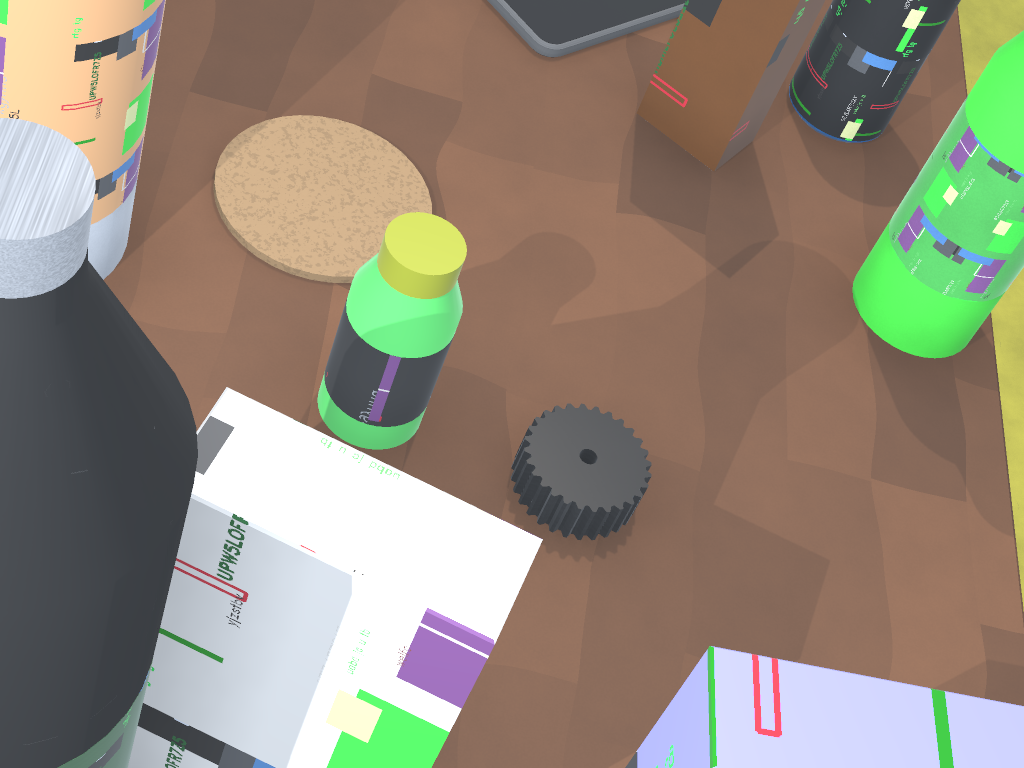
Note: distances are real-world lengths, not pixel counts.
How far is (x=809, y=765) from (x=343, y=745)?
0.137 metres

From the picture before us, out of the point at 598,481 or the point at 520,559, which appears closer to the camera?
the point at 520,559

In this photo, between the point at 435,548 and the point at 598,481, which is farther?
the point at 598,481

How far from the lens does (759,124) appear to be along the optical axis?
2.840 ft

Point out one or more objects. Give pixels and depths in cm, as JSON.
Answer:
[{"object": "gear", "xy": [580, 471], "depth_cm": 69.5}, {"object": "bottle", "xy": [394, 333], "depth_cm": 64.8}]

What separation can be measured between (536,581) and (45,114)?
0.247 meters

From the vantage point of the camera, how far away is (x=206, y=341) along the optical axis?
2.332 ft

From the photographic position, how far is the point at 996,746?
478mm

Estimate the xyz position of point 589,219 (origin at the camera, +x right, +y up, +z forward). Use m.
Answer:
(0.035, 0.074, 0.813)

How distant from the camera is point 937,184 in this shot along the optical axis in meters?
0.762

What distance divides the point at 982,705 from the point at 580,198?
1.273 feet

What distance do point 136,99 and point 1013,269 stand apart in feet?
1.240

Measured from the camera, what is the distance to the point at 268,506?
1.517 ft

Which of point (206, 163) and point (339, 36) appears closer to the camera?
point (206, 163)

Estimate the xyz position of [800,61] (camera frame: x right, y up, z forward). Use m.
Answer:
(0.149, 0.166, 0.928)

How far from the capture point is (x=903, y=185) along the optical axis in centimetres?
88.8

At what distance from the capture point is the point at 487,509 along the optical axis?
0.697 m

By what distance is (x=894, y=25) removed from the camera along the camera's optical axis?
835 millimetres
